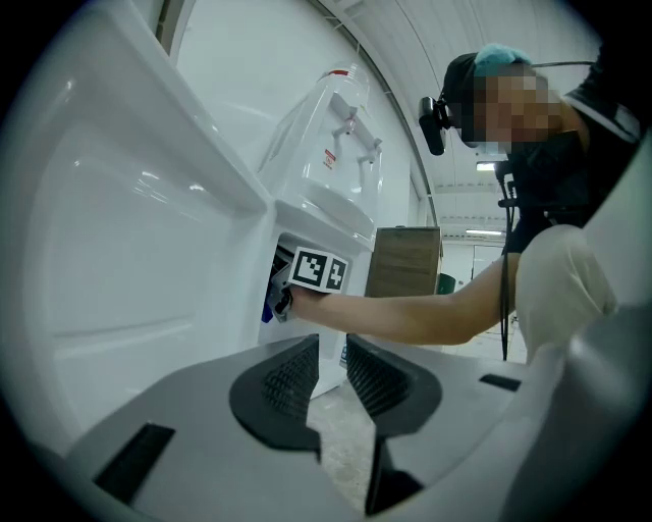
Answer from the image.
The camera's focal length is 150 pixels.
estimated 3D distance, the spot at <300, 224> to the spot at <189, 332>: 9 inches
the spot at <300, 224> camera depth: 11 inches
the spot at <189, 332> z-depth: 5 inches
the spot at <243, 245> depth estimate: 7 inches
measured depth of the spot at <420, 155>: 76 inches
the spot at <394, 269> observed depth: 39 inches
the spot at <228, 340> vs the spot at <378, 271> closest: the spot at <228, 340>
